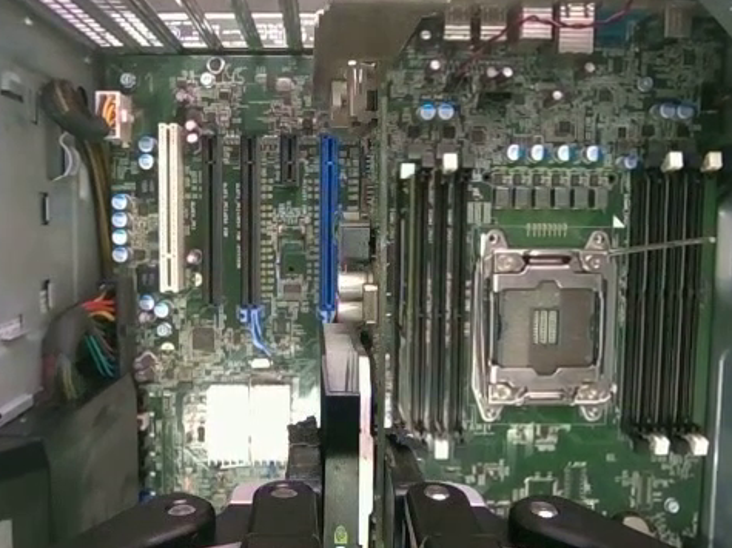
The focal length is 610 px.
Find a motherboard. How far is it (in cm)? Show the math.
Location: (546, 183)
Opposite edges: (114, 254), (710, 280)
Size in the image = √((710 − 114)² + (280 − 254)²) = 597 px
Physical size ≈ 31.6 cm
Depth = focal length × physical size / size in the image = 610 × 31.6 / 597 = 32.3 cm
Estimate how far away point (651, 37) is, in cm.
31.2
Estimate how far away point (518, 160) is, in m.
0.318
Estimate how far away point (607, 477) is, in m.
0.329
